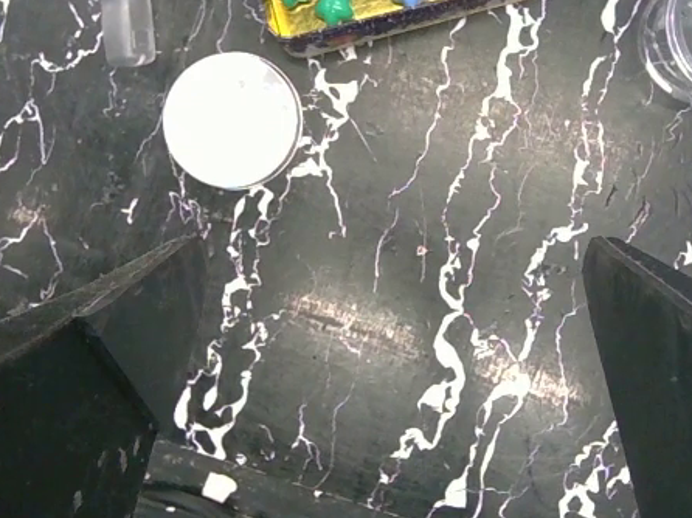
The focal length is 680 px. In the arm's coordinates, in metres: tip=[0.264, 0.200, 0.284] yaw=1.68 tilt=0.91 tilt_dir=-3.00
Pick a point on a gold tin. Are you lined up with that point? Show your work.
Gold tin: pixel (442, 5)
Going straight down, the gripper lands at: (412, 210)
Gap right in the image: about 0.019 m
Gap up in the image: about 0.115 m
Image right, in the arm's axes = (cos(yaw), sin(yaw)) = (cos(1.68), sin(1.68)) = (-0.109, 0.994)
Image up, in the arm's axes = (-sin(yaw), cos(yaw)) = (-0.994, -0.109)
Move = gap right * image right + gap up * image up = 0.019 * (-0.109, 0.994) + 0.115 * (-0.994, -0.109) = (-0.116, 0.006) m
Target = tip + move = (0.264, 0.200) + (-0.116, 0.006) = (0.148, 0.206) m
Length of the move = sqrt((-0.116)^2 + 0.006^2) = 0.116 m
Lined up (within 0.02 m)? 0.116 >= 0.02, so no
